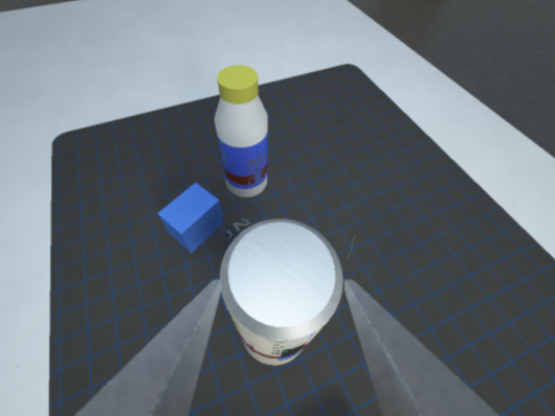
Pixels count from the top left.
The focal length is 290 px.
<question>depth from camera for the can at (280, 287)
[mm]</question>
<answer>120</answer>
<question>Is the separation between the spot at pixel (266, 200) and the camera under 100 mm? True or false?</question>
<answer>False</answer>
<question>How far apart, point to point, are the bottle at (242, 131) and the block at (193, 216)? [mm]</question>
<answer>83</answer>
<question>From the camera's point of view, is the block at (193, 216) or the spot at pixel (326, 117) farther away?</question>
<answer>spot at pixel (326, 117)</answer>
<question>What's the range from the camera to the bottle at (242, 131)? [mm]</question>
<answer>225</answer>
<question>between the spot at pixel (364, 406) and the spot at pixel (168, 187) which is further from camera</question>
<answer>spot at pixel (168, 187)</answer>
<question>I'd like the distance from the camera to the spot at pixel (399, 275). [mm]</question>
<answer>265</answer>
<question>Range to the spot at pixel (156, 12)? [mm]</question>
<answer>511</answer>
